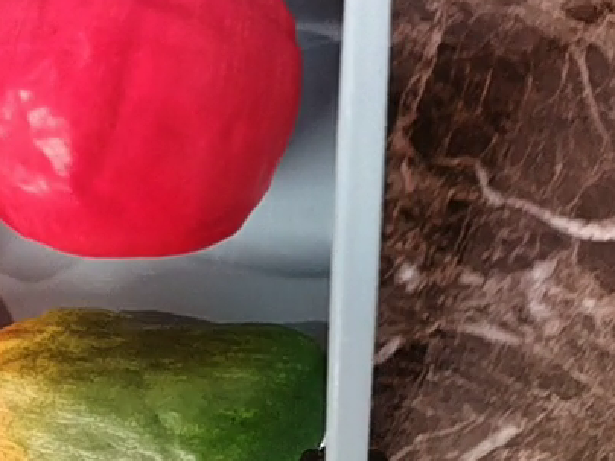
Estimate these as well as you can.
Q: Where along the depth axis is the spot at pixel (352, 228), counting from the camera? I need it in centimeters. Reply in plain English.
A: Its depth is about 6.6 centimetres.
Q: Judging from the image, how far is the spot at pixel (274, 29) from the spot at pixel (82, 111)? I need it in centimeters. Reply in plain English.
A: Just about 4.2 centimetres.
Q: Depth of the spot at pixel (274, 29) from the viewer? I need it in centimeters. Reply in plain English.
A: I'd say 9.8 centimetres.
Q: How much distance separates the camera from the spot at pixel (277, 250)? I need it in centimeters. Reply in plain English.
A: The spot at pixel (277, 250) sits about 15.2 centimetres away.
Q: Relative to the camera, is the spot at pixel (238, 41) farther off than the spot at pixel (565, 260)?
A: No
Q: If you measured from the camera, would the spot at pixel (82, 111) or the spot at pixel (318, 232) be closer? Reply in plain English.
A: The spot at pixel (82, 111) sits closer.
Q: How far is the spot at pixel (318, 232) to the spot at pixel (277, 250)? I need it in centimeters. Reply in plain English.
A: Approximately 1.3 centimetres.
